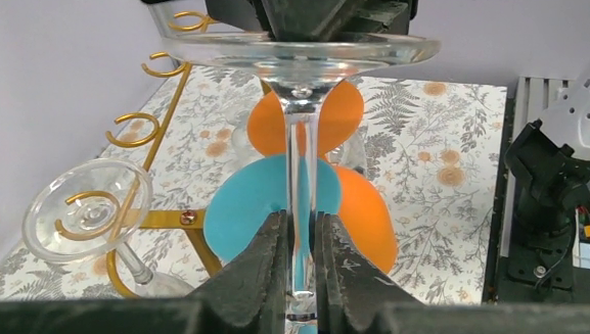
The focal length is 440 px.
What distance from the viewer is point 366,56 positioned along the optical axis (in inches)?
4.24

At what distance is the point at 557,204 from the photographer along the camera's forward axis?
47.4 cm

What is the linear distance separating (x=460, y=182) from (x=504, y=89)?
23.6 centimetres

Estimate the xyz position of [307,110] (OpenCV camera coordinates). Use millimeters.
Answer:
(3, -15, 120)

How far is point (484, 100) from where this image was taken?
2.449ft

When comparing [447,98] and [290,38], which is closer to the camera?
[290,38]

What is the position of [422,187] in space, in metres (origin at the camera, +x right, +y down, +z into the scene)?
(0.190, 0.030, 0.644)

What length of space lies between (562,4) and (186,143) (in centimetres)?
67.6

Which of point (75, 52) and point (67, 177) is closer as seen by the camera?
point (67, 177)

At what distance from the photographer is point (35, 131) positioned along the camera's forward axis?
2.486 ft

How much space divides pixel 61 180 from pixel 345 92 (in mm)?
178

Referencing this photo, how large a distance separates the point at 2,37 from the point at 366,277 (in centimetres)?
78.7

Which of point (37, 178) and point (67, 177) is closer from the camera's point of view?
point (67, 177)

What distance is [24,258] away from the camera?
708 millimetres

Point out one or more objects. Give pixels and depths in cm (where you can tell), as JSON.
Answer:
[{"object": "glass", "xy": [300, 149]}, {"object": "rack", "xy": [159, 218], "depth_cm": 24.4}]

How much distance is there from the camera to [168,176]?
775 mm

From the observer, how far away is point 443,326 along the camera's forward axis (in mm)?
32

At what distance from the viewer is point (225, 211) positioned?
0.235m
